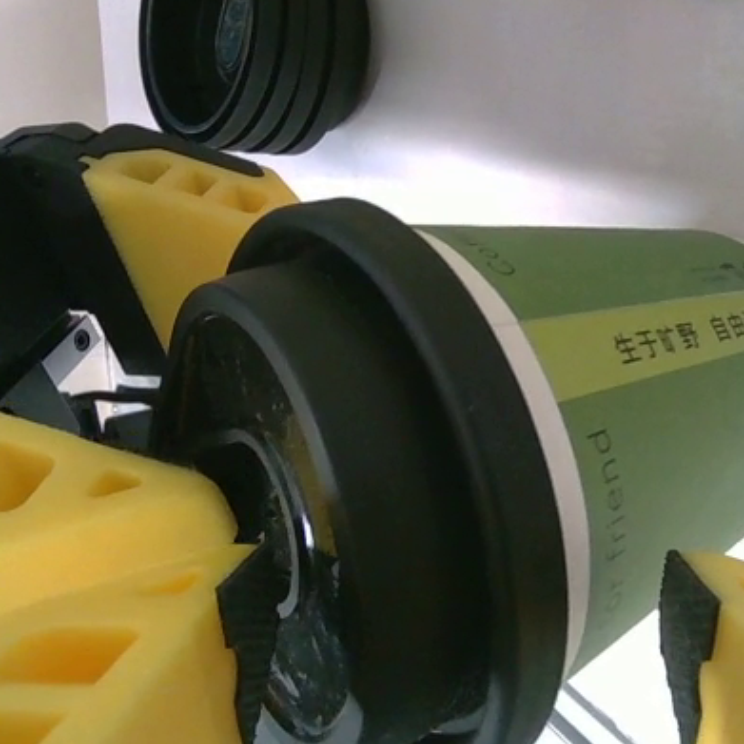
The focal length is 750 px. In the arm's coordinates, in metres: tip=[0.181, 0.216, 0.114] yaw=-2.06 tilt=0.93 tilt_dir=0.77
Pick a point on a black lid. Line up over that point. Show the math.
Black lid: pixel (341, 375)
Spot straight below the gripper: (469, 581)
Error right in the image ≈ -0.009 m
Error up in the image ≈ 0.027 m
Image right, in the arm's axes = (cos(yaw), sin(yaw)) = (cos(-2.06), sin(-2.06)) = (-0.470, -0.883)
Image up, in the arm's axes = (-sin(yaw), cos(yaw)) = (0.883, -0.470)
Move = error right · image right + error up · image up = -0.009 · (-0.470, -0.883) + 0.027 · (0.883, -0.470) = (0.028, -0.005) m
New position = tip + move = (0.181, 0.216) + (0.028, -0.005) = (0.209, 0.211) m
Distance to move = √(0.028² + (-0.005)²) = 0.028 m
Lined up to begin with (within 0.02 m)? 0.028 ≥ 0.02, so no
